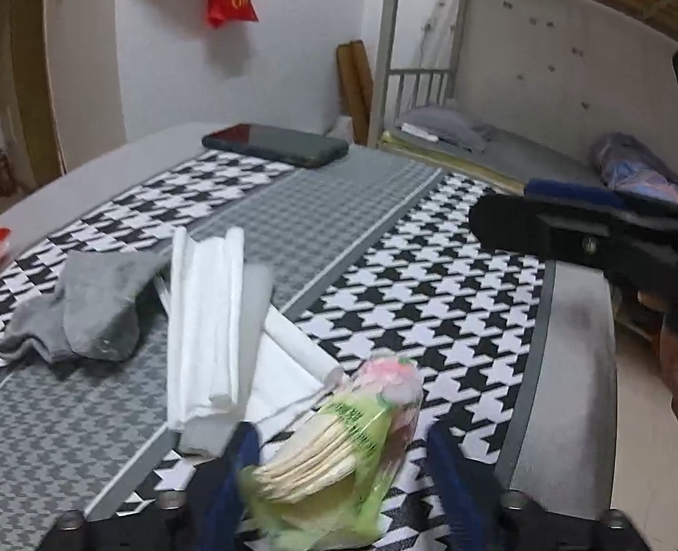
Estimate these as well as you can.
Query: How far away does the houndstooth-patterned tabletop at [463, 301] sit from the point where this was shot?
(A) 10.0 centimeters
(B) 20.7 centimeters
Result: B
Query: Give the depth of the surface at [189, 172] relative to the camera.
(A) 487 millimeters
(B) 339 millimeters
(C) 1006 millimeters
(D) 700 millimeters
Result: B
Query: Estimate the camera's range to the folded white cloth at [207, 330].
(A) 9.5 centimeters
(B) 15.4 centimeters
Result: B
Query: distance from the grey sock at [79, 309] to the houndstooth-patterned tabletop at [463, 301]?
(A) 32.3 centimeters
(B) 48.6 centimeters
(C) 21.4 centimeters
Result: C
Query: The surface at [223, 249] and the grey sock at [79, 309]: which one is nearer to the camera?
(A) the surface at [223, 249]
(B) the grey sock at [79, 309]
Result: B
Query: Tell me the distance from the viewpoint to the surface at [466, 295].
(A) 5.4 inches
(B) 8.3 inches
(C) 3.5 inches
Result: B
